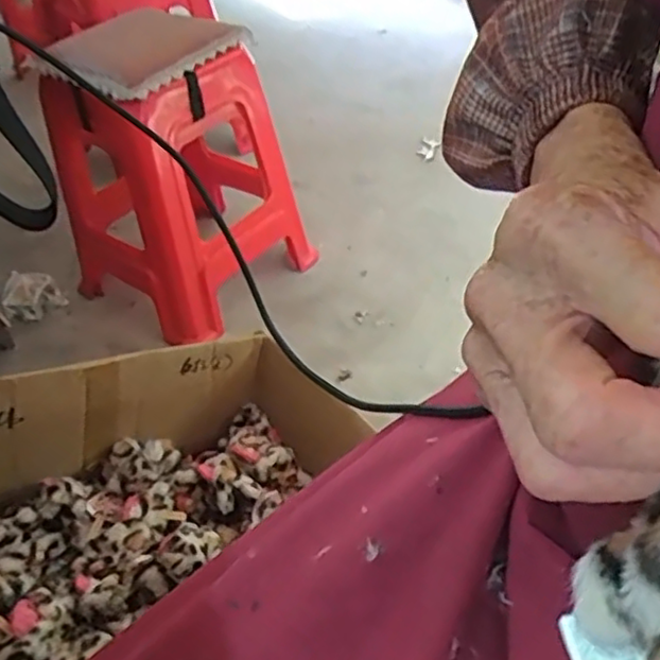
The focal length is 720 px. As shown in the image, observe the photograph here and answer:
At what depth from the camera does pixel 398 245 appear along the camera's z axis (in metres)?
1.567

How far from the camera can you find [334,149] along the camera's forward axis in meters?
1.926

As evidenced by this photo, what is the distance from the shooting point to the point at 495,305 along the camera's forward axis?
7.34 inches

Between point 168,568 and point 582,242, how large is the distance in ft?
2.431

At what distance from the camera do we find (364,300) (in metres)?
1.447

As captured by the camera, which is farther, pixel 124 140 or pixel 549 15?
pixel 124 140

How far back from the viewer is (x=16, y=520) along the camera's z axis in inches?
32.74

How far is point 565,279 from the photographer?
0.561ft

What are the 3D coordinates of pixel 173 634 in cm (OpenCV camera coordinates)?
(-6.8, 13.3, 31.5)

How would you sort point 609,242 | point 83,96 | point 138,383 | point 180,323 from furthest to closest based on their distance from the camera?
point 180,323 > point 83,96 > point 138,383 > point 609,242

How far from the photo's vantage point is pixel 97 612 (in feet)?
2.499

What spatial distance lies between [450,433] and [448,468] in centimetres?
2.9

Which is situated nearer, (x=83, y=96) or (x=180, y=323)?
(x=83, y=96)

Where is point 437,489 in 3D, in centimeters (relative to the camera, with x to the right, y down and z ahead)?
(4.8, 7.1, 32.1)

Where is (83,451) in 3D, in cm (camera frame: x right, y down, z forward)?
(-32.5, 16.0, 95.0)

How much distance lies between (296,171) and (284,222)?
1.318 ft

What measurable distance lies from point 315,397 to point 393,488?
738 mm

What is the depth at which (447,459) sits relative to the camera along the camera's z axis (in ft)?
1.092

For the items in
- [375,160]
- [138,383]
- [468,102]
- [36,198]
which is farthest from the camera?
[36,198]

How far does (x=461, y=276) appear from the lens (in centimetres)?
144.1

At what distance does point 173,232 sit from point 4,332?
439 millimetres

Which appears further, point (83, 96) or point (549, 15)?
point (83, 96)

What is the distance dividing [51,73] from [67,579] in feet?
3.225
